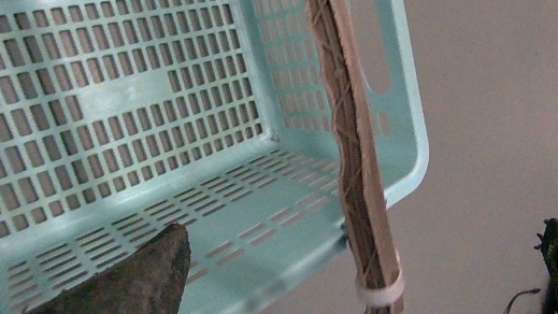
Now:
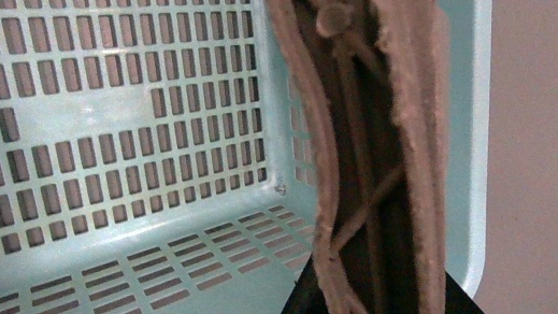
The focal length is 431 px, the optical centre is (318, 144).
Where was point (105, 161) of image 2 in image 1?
[144, 129]
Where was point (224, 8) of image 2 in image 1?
[209, 4]
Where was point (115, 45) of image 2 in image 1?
[137, 41]
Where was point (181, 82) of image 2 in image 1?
[187, 63]
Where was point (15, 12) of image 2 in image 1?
[67, 26]
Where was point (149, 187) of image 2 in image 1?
[178, 146]
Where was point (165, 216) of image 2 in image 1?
[192, 167]
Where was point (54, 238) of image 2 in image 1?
[117, 189]
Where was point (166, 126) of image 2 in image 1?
[182, 98]
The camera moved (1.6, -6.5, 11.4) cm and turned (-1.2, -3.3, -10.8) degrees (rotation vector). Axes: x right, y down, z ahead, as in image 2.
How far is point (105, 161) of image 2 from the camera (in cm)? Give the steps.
Match in image 1: (144, 129)
Lens distortion: small
Corrected for the turn = (144, 129) rotated by (1.2, 3.3, 10.8) degrees = (178, 91)
Shift in x = 178 - 105 = 73 px
Pixels from centre = 178 - 318 = -140 px
Depth = (focal length * move right - pixels from centre * move ahead) / shift = (431 * 1.6 - (-140) * 11.4) / 73 = (689.6 - (-1596)) / 73 = 2285.6 / 73 = 31.3 cm
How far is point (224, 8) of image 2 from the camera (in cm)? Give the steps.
Match in image 1: (209, 4)
Lens distortion: small
Corrected for the turn = (209, 4) rotated by (1.2, 3.3, 10.8) degrees = (263, -20)
Shift in x = 263 - 224 = 39 px
Pixels from centre = 263 - 318 = -55 px
Depth = (focal length * move right - pixels from centre * move ahead) / shift = (431 * 1.6 - (-55) * 11.4) / 39 = (689.6 - (-627)) / 39 = 1316.6 / 39 = 33.8 cm
